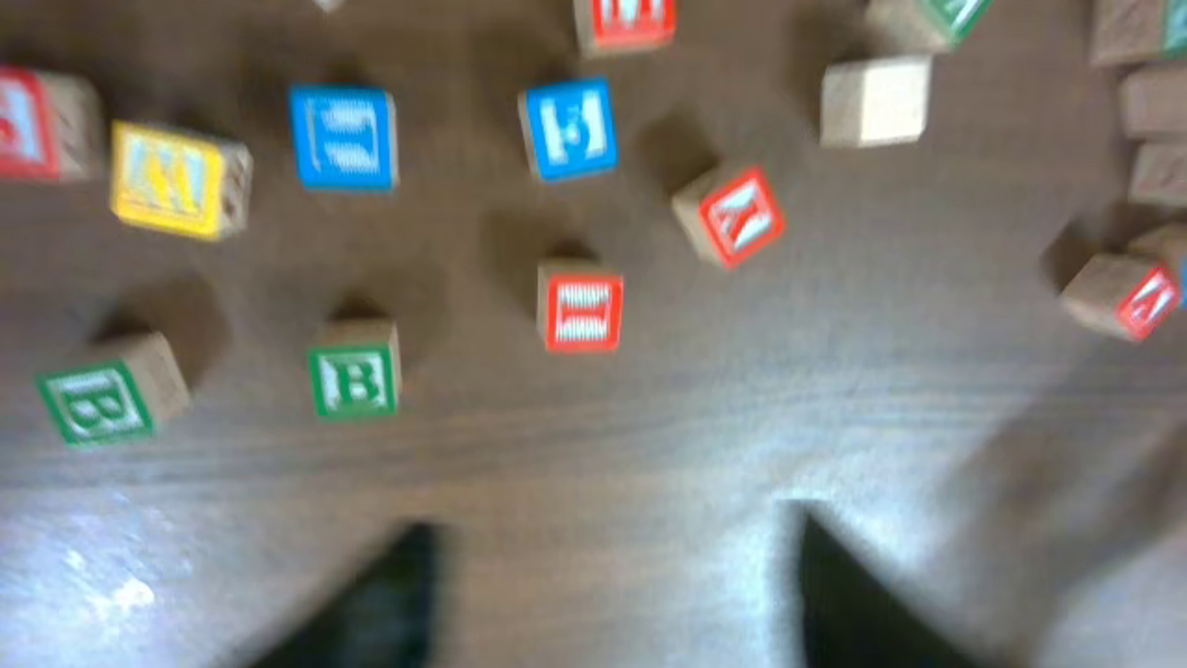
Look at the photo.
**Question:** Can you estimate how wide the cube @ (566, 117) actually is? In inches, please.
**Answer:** 1.3

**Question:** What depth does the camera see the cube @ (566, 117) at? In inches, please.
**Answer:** 8.6

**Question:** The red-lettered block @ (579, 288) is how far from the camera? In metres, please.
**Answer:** 0.240

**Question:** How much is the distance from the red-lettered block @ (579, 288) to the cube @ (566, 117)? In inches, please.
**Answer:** 2.5

